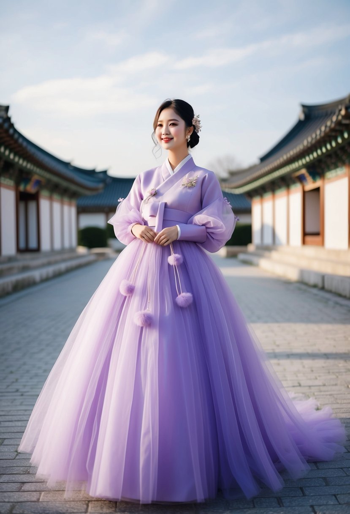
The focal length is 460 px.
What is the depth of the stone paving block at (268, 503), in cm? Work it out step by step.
Opposite edges: (254, 503), (278, 502)
Real size ≈ 12.0 cm
Apparent size = sqrt((278 - 254)^2 + (503 - 502)^2) = 24 px
Depth = focal length * real size / apparent size = 460 * 12.0 / 24 = 230.0 cm
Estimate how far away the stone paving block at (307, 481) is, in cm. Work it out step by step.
Opposite edges: (285, 482), (324, 481)
Real size ≈ 20.5 cm
Apparent size = sqrt((324 - 285)^2 + (482 - 481)^2) = 39 px
Depth = focal length * real size / apparent size = 460 * 20.5 / 39 = 241.8 cm
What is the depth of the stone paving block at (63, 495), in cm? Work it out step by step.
Opposite edges: (39, 498), (92, 498)
Real size ≈ 26.9 cm
Apparent size = 92 - 39 = 53 px
Depth = focal length * real size / apparent size = 460 * 26.9 / 53 = 233.5 cm
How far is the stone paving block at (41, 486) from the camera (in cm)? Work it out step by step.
Opposite edges: (22, 485), (64, 487)
Real size ≈ 22.2 cm
Apparent size = sqrt((64 - 22)^2 + (487 - 485)^2) = 42 px
Depth = focal length * real size / apparent size = 460 * 22.2 / 42 = 243.1 cm
